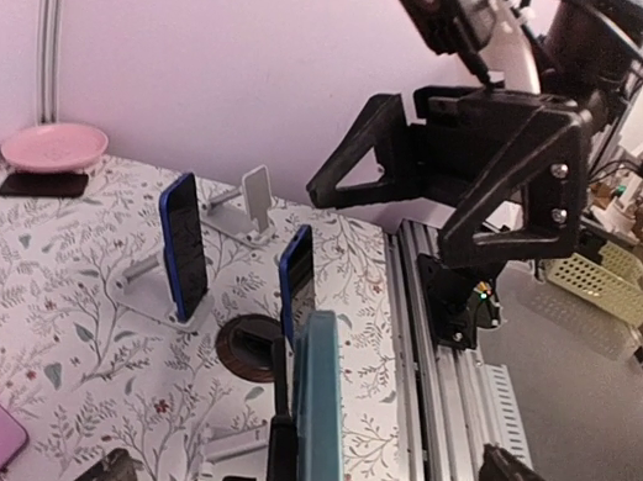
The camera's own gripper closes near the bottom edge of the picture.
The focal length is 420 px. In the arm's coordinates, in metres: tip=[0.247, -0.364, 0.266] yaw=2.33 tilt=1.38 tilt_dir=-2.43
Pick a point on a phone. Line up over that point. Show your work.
Phone: pixel (319, 442)
Where the gripper would land: (307, 476)
Offset right in the picture ≈ -0.002 m
Offset up in the picture ≈ -0.001 m
Picture right, in the arm's axes = (cos(yaw), sin(yaw)) = (cos(2.33), sin(2.33)) = (-0.688, 0.725)
Picture up, in the arm's axes = (-sin(yaw), cos(yaw)) = (-0.725, -0.688)
Move = offset right · picture right + offset up · picture up = -0.002 · (-0.688, 0.725) + (-0.001) · (-0.725, -0.688) = (0.002, -0.001) m
New position = tip + move = (0.247, -0.364) + (0.002, -0.001) = (0.249, -0.365) m
Length of the move = √(0.002² + (-0.001)²) = 0.002 m
Lined up to begin with (within 0.02 m)? 0.002 < 0.02, so yes
